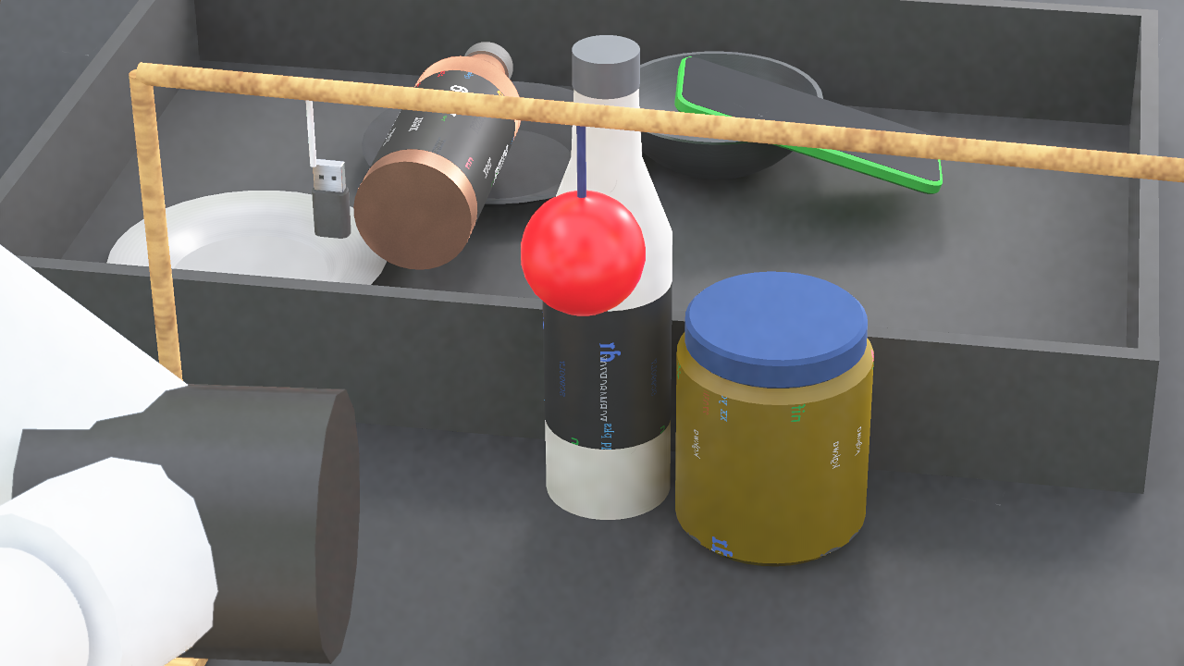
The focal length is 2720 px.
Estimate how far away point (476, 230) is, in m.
1.53
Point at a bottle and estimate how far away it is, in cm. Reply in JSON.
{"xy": [621, 344], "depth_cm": 124.1}
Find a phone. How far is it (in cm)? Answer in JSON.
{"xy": [795, 105], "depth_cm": 153.3}
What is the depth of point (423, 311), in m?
1.32
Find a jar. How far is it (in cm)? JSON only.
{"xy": [773, 418], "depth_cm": 120.9}
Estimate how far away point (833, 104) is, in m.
1.55
